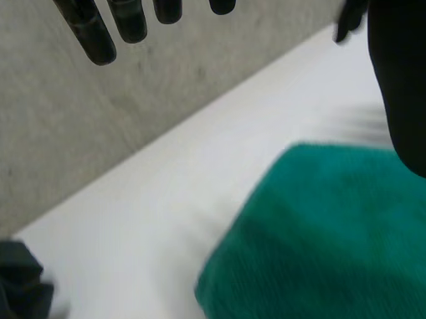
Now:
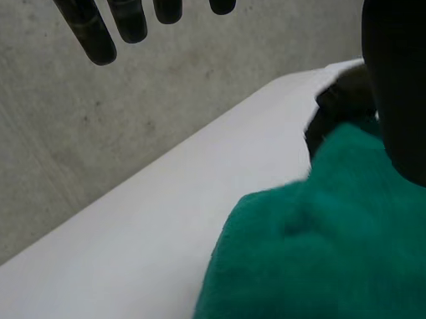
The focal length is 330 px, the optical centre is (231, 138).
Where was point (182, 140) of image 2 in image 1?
[231, 88]
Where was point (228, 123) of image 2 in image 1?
[277, 70]
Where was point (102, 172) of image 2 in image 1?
[156, 117]
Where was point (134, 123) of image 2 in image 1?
[185, 70]
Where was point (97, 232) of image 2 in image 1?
[151, 169]
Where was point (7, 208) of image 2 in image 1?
[74, 147]
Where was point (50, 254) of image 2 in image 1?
[111, 187]
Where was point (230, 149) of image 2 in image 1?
[278, 95]
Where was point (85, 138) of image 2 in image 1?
[140, 84]
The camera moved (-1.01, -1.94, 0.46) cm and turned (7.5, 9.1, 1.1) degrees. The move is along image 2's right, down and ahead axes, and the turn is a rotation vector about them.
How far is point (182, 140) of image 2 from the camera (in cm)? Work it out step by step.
Match in image 1: (231, 88)
Lens distortion: small
Corrected for the turn = (231, 88) rotated by (-7.5, -9.1, -1.1) degrees = (178, 132)
Disparity in y = 132 - 140 = -8 px, too small to triangulate
Estimated depth ~ 78.7 cm
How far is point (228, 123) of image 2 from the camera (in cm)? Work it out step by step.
Match in image 1: (277, 70)
Lens distortion: small
Corrected for the turn = (277, 70) rotated by (-7.5, -9.1, -1.1) degrees = (223, 114)
Disparity in y = 114 - 123 = -9 px, too small to triangulate
Estimated depth ~ 75.7 cm
